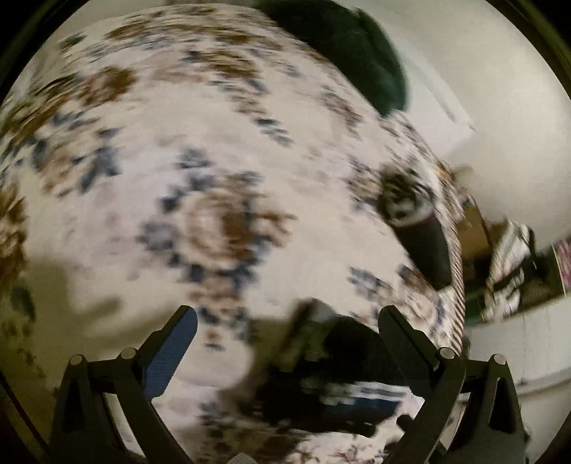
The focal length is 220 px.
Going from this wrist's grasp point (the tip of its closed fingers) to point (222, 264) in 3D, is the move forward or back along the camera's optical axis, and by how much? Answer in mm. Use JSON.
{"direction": "forward", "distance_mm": 137}

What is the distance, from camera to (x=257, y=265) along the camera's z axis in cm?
29.4

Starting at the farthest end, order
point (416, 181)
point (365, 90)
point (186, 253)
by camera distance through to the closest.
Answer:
point (365, 90)
point (416, 181)
point (186, 253)

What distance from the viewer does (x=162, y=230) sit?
23.6 cm

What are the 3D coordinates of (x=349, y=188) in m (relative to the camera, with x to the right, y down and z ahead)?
(0.136, -0.122, 0.469)

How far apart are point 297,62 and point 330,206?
0.605 metres

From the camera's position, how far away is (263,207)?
328 mm

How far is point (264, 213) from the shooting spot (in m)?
0.325

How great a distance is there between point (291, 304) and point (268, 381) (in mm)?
114

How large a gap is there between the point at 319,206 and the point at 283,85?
14.71 inches

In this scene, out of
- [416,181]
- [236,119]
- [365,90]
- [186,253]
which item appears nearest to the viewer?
[186,253]

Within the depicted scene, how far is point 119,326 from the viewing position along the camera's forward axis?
176 mm

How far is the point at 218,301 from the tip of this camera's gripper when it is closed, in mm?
150

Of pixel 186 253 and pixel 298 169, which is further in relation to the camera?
pixel 298 169

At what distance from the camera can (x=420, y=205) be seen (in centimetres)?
44.5

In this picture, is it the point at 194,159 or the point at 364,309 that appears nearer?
the point at 194,159

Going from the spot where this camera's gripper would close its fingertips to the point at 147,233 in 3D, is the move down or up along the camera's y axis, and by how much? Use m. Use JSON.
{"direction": "up", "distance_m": 0.047}

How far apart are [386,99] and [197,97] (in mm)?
915

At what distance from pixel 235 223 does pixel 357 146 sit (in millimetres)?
466

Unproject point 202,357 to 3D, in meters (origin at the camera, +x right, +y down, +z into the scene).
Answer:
(-0.100, 0.133, 0.220)

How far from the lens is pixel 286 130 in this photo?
0.421m

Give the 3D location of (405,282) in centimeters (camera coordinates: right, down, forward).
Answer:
(28.3, 9.4, 47.5)

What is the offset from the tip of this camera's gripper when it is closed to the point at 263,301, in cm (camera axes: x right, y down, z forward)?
(-3.2, 4.1, 15.3)

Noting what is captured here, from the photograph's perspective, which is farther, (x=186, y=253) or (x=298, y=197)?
(x=298, y=197)

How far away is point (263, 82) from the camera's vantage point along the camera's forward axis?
0.440m

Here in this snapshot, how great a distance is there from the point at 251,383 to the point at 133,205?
26.9cm

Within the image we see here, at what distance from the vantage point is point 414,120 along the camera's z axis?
1264 millimetres
